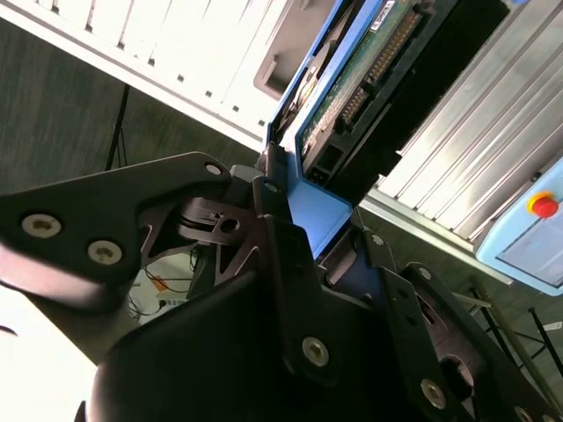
greater camera distance (pixel (471, 155), the blue carrier located at (318, 209)): Pixel (471, 155)
depth to pixel (304, 300): 75 millimeters
range the blue carrier located at (318, 209) to pixel (365, 380): 67 millimeters
